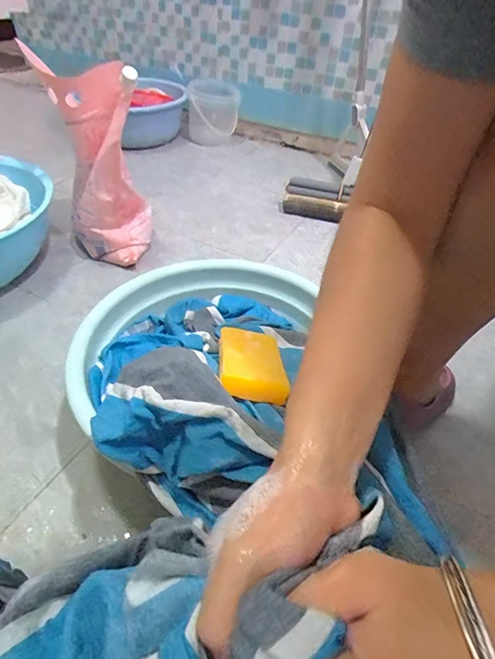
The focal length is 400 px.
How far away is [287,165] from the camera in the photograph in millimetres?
1163

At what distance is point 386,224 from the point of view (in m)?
0.29

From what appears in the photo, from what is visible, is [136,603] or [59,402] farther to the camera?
[59,402]

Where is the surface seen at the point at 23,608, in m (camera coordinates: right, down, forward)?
(-0.135, 0.168, 0.240)

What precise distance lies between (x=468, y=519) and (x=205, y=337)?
1.190 feet

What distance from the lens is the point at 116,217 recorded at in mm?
737

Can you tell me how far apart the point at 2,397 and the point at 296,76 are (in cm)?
107.9

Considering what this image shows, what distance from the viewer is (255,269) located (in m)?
0.59

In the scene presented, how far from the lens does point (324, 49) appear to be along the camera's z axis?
41.57 inches

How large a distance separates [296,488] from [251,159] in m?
1.14

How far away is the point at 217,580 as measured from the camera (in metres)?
0.17

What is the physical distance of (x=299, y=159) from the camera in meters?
1.17

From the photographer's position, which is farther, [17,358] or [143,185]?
[143,185]

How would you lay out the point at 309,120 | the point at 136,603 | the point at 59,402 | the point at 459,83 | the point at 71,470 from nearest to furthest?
the point at 136,603, the point at 459,83, the point at 71,470, the point at 59,402, the point at 309,120

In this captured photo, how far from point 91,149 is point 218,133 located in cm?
65.5

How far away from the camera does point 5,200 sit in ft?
2.51

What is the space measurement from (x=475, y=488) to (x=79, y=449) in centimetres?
48.5

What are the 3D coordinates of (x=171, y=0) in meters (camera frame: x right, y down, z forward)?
(-0.212, -0.918, 1.109)

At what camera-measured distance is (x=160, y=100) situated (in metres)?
1.16

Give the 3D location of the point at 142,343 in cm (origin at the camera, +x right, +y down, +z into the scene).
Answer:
(-12.9, 1.7, 49.0)

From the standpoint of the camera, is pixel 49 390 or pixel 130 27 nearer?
pixel 49 390

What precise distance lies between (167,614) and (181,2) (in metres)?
1.40

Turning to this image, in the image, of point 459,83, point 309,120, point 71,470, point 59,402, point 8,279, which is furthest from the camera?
point 309,120
